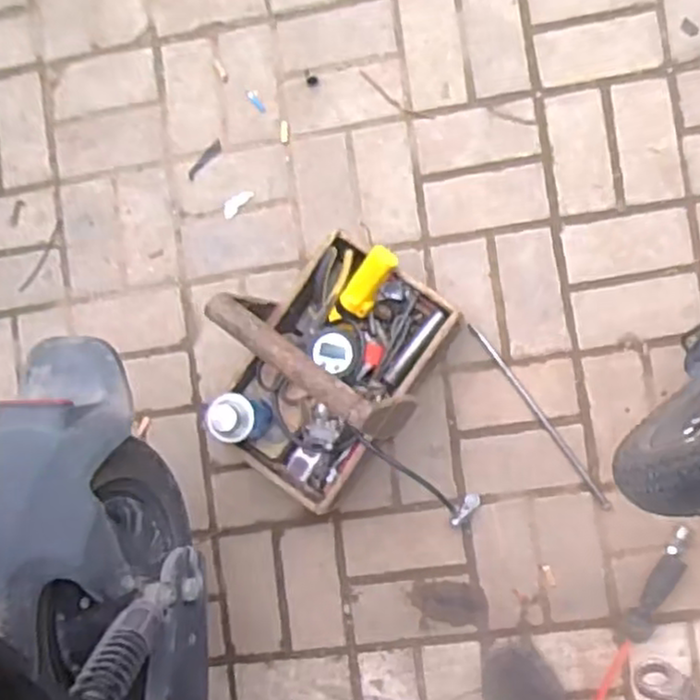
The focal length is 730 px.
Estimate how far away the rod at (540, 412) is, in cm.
108.5
